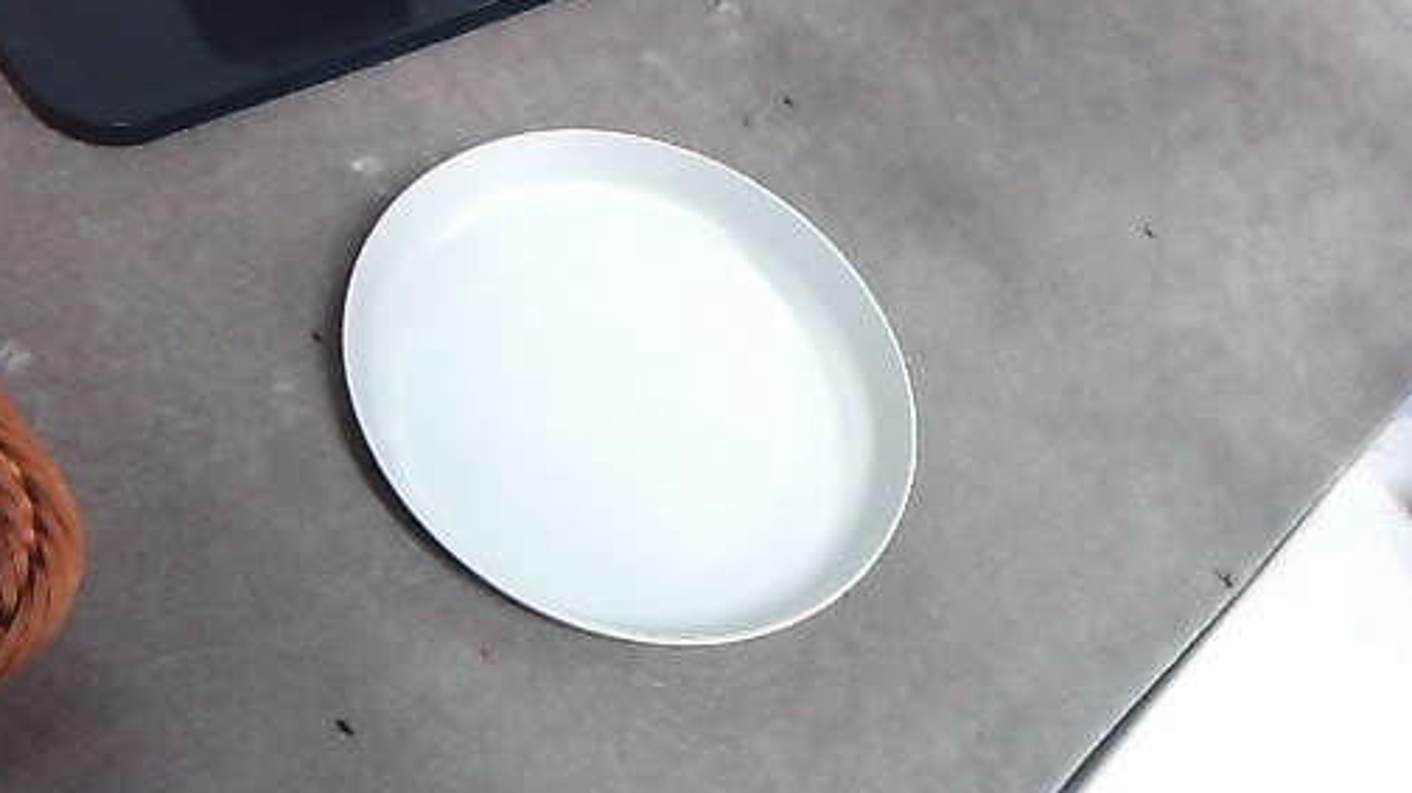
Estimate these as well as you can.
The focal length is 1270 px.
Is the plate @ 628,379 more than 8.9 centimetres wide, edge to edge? yes
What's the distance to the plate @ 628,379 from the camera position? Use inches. 16.4
